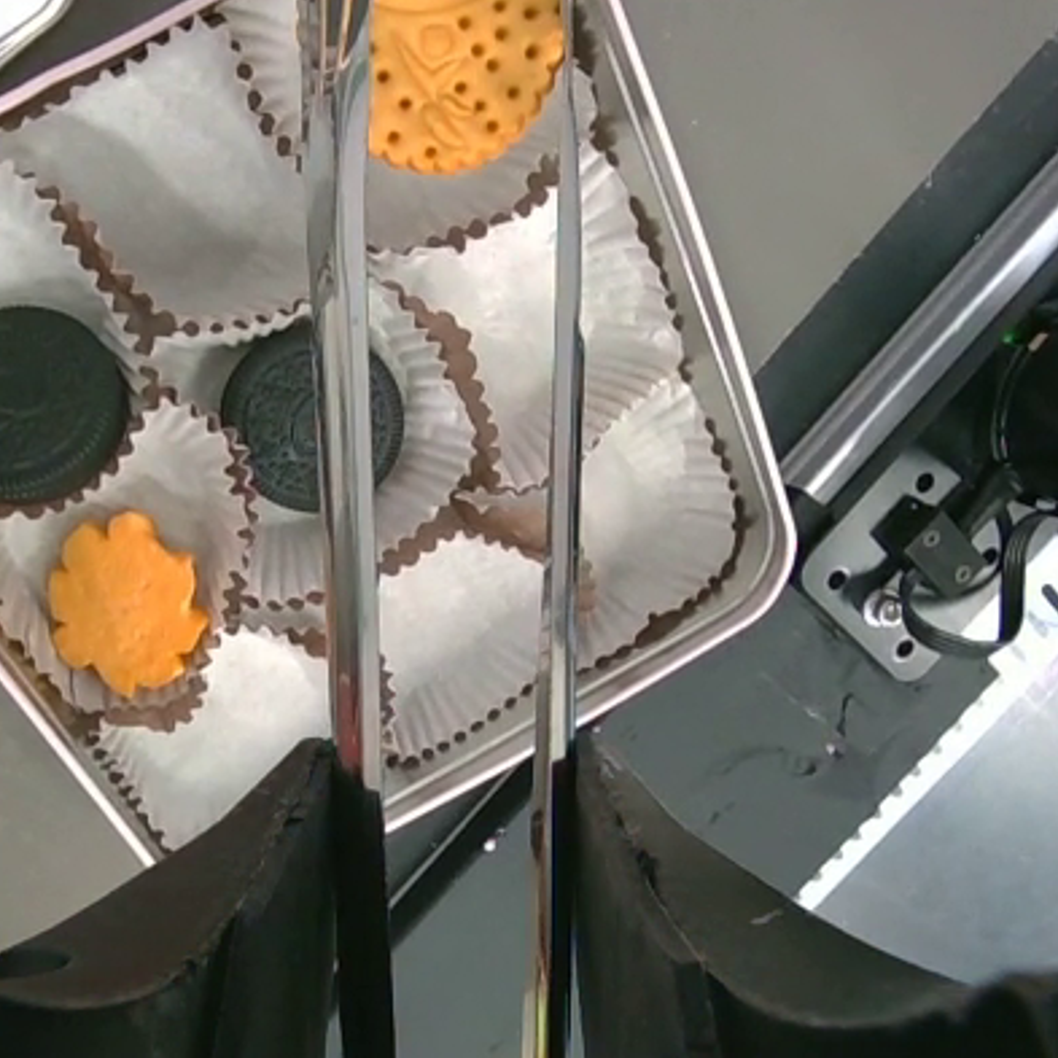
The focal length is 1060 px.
Give a pixel on an orange flower cookie, and its distance along the optical axis in cm. -> (127, 593), 25.8 cm
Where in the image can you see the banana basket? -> I can't tell, because I don't see any banana basket.
